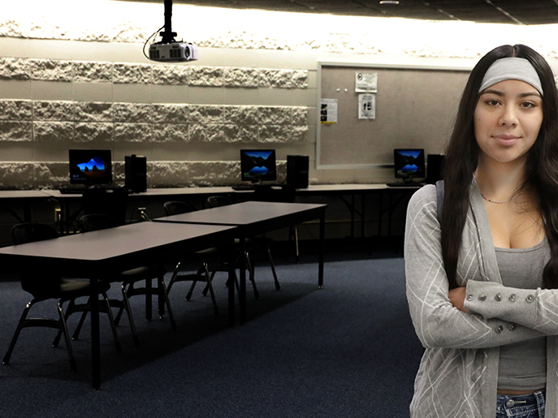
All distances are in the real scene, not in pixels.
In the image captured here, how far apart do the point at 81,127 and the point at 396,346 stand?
433 centimetres

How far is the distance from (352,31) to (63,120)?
3504 mm

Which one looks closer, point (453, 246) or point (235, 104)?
point (453, 246)

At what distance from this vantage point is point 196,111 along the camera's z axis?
726 centimetres

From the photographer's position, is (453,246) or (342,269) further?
(342,269)

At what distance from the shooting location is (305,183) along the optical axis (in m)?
7.24

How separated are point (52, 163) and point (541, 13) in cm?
559

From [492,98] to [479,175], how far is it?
0.52 ft

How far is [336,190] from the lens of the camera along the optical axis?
710 centimetres

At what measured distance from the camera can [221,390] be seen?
11.1 feet

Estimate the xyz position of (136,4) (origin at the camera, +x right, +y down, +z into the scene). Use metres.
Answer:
(-1.52, -2.19, 6.89)

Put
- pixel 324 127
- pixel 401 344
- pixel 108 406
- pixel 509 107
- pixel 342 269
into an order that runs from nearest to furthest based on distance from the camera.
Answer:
1. pixel 509 107
2. pixel 108 406
3. pixel 401 344
4. pixel 342 269
5. pixel 324 127

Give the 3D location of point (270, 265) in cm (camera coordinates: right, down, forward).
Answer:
(-8, 55, 618)

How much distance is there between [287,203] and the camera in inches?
242

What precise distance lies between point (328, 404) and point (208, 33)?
16.7 ft

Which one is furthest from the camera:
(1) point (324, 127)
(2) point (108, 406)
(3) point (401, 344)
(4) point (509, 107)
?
(1) point (324, 127)

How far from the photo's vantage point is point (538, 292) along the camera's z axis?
1.13 metres

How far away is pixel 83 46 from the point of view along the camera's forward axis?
6838 millimetres

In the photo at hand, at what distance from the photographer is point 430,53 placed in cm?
798

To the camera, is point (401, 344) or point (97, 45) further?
point (97, 45)

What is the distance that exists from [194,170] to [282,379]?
13.7ft

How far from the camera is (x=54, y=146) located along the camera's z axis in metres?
6.85

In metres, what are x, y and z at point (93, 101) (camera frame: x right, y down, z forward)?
(-1.98, -1.14, 6.89)
